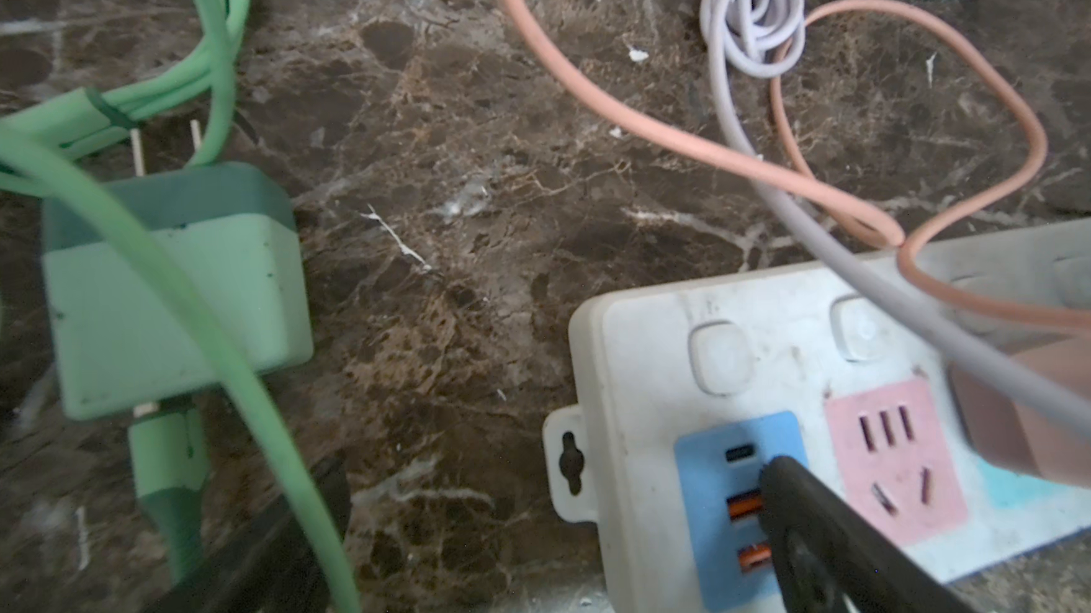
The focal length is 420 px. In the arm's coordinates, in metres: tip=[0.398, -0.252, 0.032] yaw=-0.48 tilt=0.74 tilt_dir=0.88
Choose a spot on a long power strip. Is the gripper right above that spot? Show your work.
Long power strip: at (640, 337)
Spot straight below the gripper: (533, 463)
Offset right in the image ≈ 0.020 m
Offset up in the image ≈ 0.031 m
Image right, in the arm's axes = (cos(yaw), sin(yaw)) = (cos(-0.48), sin(-0.48)) = (0.887, -0.462)
Image up, in the arm's axes = (-sin(yaw), cos(yaw)) = (0.462, 0.887)
Move = offset right × image right + offset up × image up = 0.020 × (0.887, -0.462) + 0.031 × (0.462, 0.887) = (0.032, 0.018) m
Goal = tip + move = (0.398, -0.252) + (0.032, 0.018) = (0.430, -0.234) m
Distance to move = √(0.032² + 0.018²) = 0.037 m
Lined up (within 0.02 m)? 0.037 ≥ 0.02, so no
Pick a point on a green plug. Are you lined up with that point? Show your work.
Green plug: at (115, 321)
Spot straight below the gripper: (533, 463)
Offset right in the image ≈ -0.090 m
Offset up in the image ≈ 0.033 m
Image right, in the arm's axes = (cos(yaw), sin(yaw)) = (cos(-0.48), sin(-0.48)) = (0.887, -0.462)
Image up, in the arm's axes = (-sin(yaw), cos(yaw)) = (0.462, 0.887)
Move = offset right × image right + offset up × image up = -0.090 × (0.887, -0.462) + 0.033 × (0.462, 0.887) = (-0.065, 0.071) m
Goal = tip + move = (0.398, -0.252) + (-0.065, 0.071) = (0.333, -0.181) m
Distance to move = √((-0.065)² + 0.071²) = 0.096 m
Lined up (within 0.02 m)? 0.096 ≥ 0.02, so no
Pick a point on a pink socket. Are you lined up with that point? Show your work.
Pink socket: at (894, 453)
Spot straight below the gripper: (533, 463)
Offset right in the image ≈ 0.087 m
Offset up in the image ≈ 0.004 m
Image right, in the arm's axes = (cos(yaw), sin(yaw)) = (cos(-0.48), sin(-0.48)) = (0.887, -0.462)
Image up, in the arm's axes = (-sin(yaw), cos(yaw)) = (0.462, 0.887)
Move = offset right × image right + offset up × image up = 0.087 × (0.887, -0.462) + 0.004 × (0.462, 0.887) = (0.079, -0.037) m
Goal = tip + move = (0.398, -0.252) + (0.079, -0.037) = (0.477, -0.289) m
Distance to move = √(0.079² + (-0.037)²) = 0.087 m
Lined up (within 0.02 m)? 0.087 ≥ 0.02, so no
